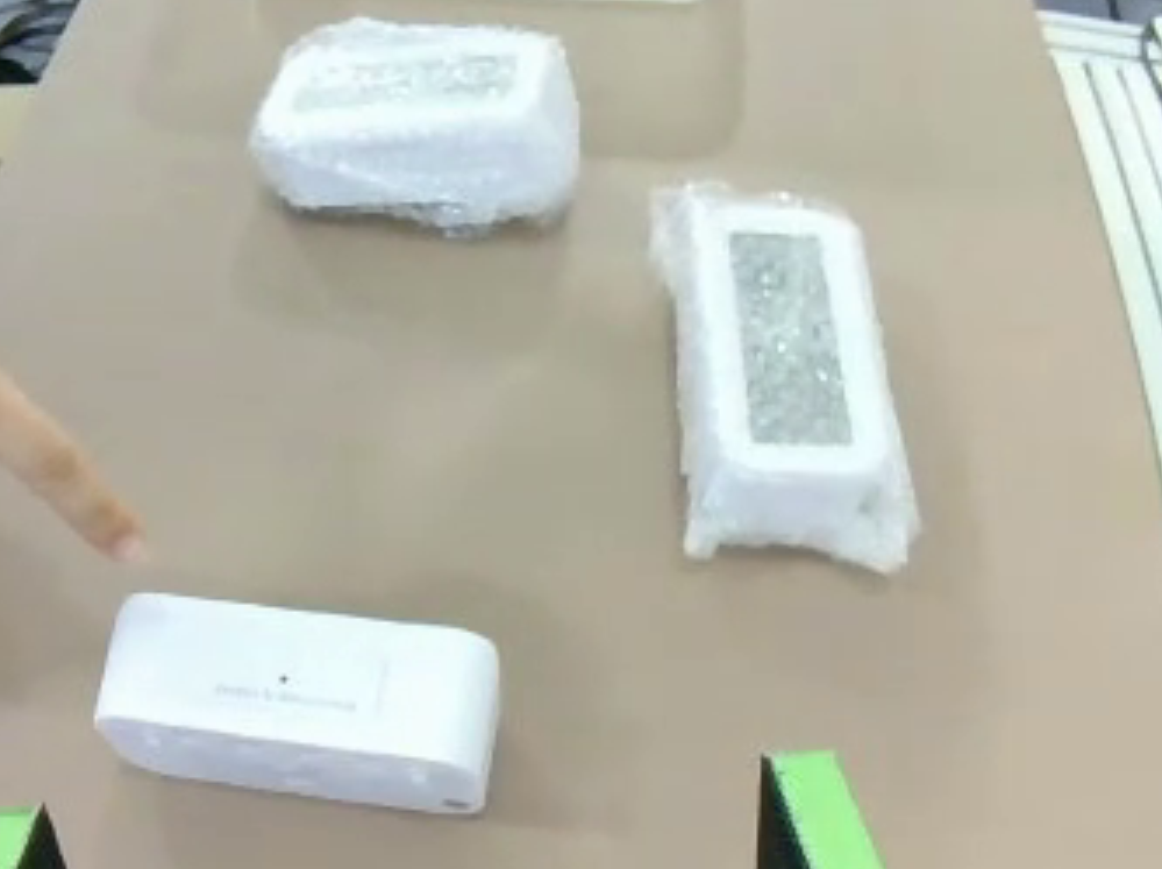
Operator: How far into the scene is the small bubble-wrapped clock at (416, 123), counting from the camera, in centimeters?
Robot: Approx. 56.3 centimeters
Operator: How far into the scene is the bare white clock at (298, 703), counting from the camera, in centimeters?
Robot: Approx. 40.8 centimeters
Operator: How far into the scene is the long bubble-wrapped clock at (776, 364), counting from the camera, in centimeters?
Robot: Approx. 48.9 centimeters
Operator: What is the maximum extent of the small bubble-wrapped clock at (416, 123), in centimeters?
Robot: Approx. 15.2 centimeters
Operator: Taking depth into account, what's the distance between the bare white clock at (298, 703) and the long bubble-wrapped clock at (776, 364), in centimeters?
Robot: Approx. 23.1 centimeters
